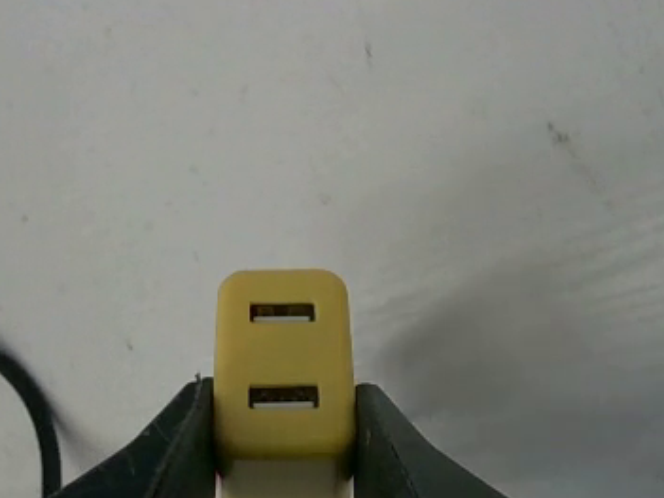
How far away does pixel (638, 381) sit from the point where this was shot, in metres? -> It's roughly 0.170 m from the lens.
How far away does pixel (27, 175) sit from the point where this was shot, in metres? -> It's roughly 0.283 m from the lens.
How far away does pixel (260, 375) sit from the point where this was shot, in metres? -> It's roughly 0.127 m from the lens.
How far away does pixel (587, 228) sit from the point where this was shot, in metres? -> It's roughly 0.179 m from the lens.
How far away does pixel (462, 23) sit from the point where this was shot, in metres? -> It's roughly 0.198 m from the lens.
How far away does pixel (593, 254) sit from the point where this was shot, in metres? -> It's roughly 0.177 m from the lens.
